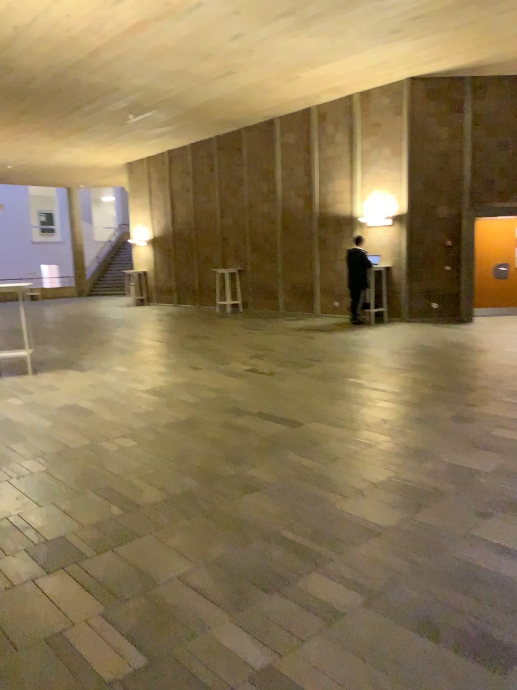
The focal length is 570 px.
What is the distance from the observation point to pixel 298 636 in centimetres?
214

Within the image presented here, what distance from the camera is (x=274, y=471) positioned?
3.83 meters

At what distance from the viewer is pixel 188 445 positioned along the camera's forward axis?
4480 millimetres

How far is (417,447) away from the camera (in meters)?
4.23

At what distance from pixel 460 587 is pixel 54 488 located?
2.50 metres

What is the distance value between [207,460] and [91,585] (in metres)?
1.59

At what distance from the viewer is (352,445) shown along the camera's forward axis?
434 centimetres

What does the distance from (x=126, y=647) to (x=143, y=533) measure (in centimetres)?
92

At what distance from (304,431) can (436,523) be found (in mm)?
1781

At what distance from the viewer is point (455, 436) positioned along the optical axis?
4445 millimetres

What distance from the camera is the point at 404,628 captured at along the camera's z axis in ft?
7.15

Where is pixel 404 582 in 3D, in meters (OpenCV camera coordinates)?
(0.64, 1.06, 2.50)

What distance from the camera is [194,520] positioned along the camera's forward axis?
3.16m

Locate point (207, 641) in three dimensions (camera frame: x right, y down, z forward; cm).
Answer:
(-19, 113, 214)

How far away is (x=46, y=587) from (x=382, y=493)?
75.7 inches

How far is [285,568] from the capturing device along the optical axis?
8.59ft

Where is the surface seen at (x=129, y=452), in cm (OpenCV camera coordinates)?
(-97, 87, 433)
